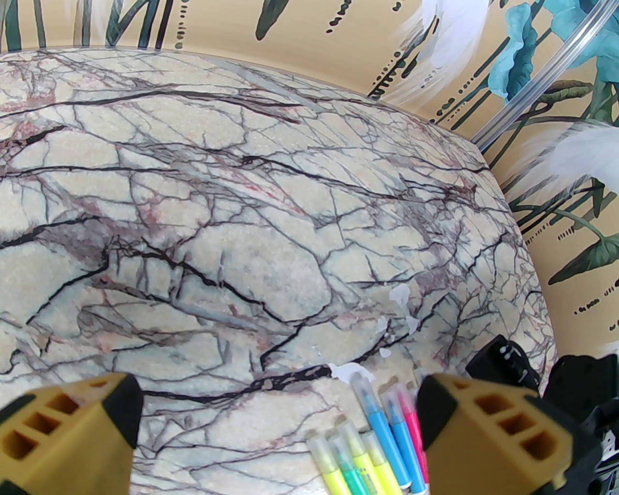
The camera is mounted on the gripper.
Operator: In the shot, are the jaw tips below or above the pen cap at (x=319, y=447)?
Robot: above
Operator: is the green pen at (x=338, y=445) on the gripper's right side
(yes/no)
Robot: yes
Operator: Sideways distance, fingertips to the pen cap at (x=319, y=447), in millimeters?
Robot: right 38 mm
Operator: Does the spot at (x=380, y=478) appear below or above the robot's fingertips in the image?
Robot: below
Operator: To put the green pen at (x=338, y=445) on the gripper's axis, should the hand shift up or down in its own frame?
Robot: down
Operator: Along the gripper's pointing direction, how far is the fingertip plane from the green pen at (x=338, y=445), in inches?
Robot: 2.1 in
